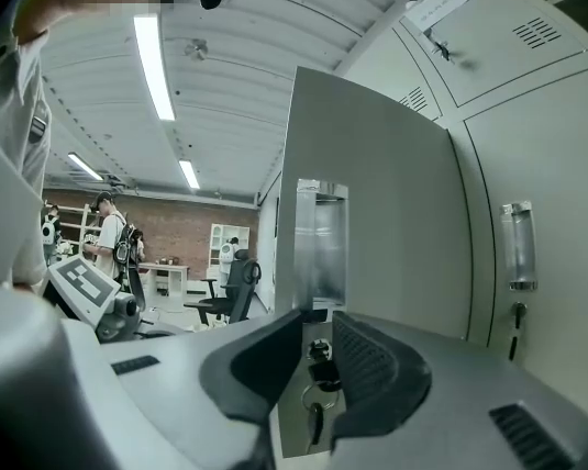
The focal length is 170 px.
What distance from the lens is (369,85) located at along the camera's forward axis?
0.350 m

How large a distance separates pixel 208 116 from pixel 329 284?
2709mm

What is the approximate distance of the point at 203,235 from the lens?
4345 millimetres

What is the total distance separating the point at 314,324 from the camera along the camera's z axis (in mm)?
114

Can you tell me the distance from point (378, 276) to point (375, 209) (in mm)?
57

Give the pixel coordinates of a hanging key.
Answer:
(314, 421)

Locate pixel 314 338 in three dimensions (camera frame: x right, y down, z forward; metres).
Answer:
(0.014, 0.079, 0.114)

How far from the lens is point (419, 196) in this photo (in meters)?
0.137

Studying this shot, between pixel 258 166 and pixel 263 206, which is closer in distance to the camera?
pixel 258 166

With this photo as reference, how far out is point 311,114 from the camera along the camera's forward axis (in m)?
0.127

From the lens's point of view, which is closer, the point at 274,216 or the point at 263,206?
the point at 274,216

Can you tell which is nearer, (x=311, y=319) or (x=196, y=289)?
(x=311, y=319)

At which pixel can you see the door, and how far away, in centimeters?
(379,199), 13.0 centimeters

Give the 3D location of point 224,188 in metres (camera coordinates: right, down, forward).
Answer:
(-1.935, -1.273, 4.406)

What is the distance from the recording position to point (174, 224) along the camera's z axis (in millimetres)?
4129

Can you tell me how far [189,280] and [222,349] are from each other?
496.7cm

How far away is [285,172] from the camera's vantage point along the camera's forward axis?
0.127 m

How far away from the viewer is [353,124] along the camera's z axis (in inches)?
5.09

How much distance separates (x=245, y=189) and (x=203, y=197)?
1.198 meters
